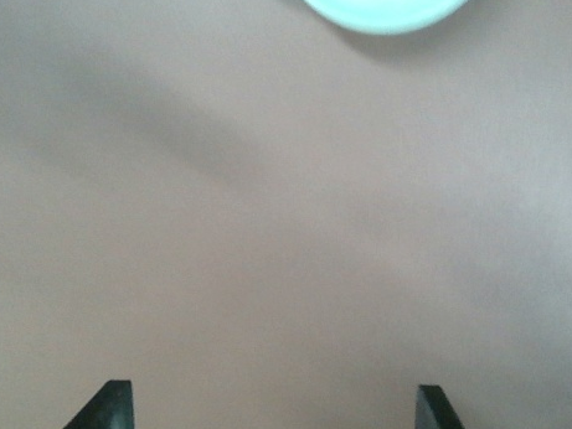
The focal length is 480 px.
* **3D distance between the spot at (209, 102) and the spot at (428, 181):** 17cm.
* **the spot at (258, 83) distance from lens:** 34cm.
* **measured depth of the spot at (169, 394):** 42cm.
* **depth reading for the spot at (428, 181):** 35cm.
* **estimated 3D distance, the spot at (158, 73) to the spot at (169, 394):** 27cm.
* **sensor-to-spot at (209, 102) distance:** 35cm.
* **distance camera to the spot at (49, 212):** 39cm.
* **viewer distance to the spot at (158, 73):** 35cm.
